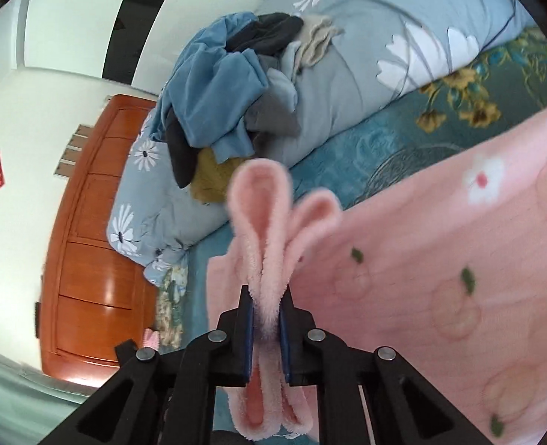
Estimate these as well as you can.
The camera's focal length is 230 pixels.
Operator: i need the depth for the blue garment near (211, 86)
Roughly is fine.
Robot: ~25 cm.
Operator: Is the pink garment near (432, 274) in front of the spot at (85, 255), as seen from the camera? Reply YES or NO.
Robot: YES.
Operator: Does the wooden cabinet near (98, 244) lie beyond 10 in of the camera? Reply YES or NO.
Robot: YES.
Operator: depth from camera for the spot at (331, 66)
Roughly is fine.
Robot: ~21 cm.
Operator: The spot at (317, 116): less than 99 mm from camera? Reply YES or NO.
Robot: NO.
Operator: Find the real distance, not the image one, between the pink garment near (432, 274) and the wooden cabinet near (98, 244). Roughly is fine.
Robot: ~109 cm.
